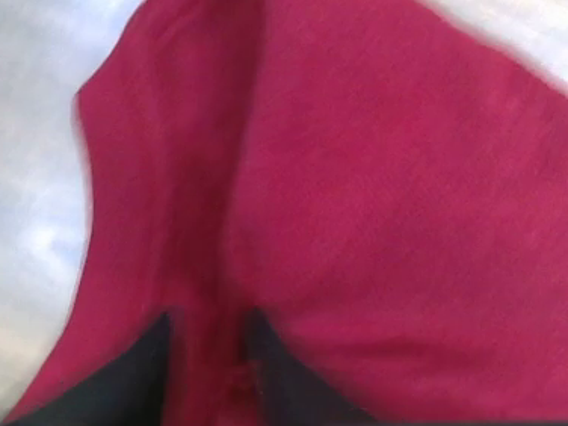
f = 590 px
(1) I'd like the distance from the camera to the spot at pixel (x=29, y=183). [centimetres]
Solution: 15.7 cm from the camera.
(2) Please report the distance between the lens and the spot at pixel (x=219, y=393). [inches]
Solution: Roughly 6.6 in from the viewpoint.
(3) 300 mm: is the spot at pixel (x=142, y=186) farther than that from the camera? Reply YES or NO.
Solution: NO
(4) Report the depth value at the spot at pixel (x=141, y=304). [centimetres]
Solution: That's 16.5 cm.
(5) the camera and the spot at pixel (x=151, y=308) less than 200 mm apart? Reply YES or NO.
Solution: YES
